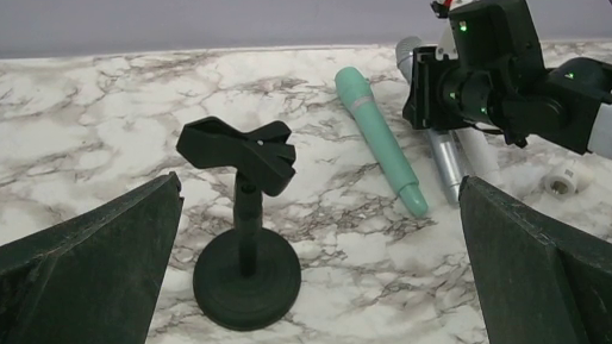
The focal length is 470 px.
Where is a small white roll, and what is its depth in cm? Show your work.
Pixel: (569, 177)
Endpoints: (545, 190), (589, 168)
Apparent span = sqrt((589 - 545)^2 + (190 - 168)^2) = 49 px
True span: about 6.3 cm
Depth = focal length * true span / apparent span = 470 * 6.3 / 49 = 60.4 cm
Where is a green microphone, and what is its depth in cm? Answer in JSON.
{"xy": [353, 88], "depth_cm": 64.4}
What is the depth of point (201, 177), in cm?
55.6
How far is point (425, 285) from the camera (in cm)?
51.0
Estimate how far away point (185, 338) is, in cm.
43.7
